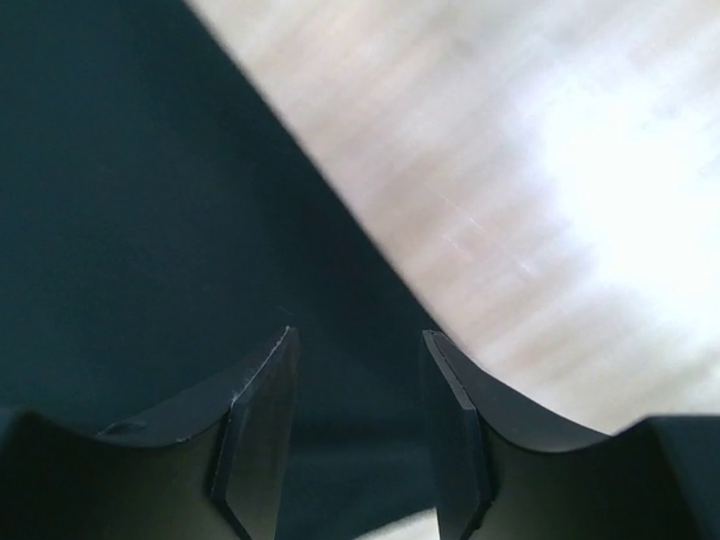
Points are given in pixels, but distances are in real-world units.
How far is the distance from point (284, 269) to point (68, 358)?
0.131 m

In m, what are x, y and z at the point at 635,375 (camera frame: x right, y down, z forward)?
(0.116, 0.044, 0.207)

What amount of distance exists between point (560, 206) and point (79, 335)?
0.238 meters

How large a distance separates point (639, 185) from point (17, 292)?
29.5 centimetres

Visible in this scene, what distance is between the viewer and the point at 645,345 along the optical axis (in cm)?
20.4

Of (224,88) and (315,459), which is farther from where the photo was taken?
(315,459)

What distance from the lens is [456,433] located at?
9.2 cm

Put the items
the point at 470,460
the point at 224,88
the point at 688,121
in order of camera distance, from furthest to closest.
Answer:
the point at 224,88, the point at 688,121, the point at 470,460

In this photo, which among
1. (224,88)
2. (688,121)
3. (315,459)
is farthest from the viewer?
(315,459)

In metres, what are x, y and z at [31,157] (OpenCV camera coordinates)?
(-0.157, -0.054, 0.239)

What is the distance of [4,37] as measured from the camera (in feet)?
0.756

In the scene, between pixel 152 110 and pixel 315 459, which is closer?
pixel 152 110

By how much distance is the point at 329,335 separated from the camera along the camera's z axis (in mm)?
229

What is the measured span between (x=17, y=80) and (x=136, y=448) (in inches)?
9.99

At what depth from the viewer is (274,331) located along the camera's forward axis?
234mm

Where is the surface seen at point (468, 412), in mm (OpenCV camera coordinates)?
(19, 25, 85)

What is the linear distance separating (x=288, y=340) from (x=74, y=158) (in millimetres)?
167

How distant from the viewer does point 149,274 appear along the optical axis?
0.788 ft

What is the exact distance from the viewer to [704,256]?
0.634ft

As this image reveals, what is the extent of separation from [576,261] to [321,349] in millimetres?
117

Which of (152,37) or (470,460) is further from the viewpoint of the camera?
(152,37)

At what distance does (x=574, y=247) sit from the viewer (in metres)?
0.202

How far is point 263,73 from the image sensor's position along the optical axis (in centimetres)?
21.2
